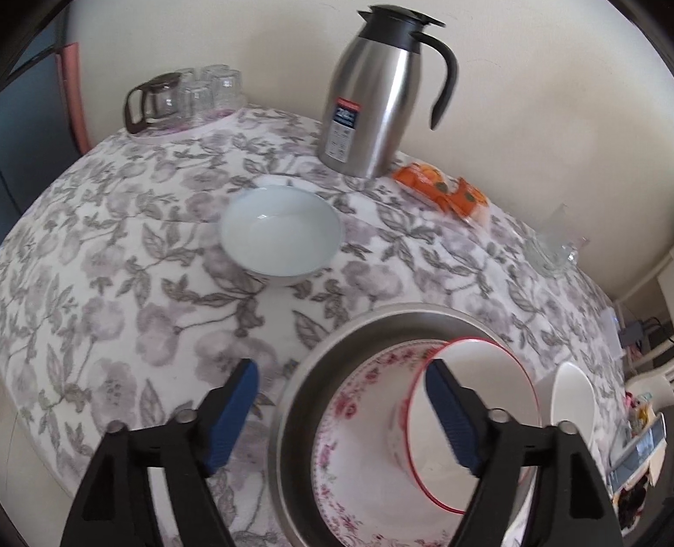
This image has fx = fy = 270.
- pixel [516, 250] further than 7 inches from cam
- yes
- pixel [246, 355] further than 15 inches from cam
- no
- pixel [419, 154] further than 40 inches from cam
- no
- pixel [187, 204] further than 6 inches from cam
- yes
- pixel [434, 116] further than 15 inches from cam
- no
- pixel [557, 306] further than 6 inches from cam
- yes
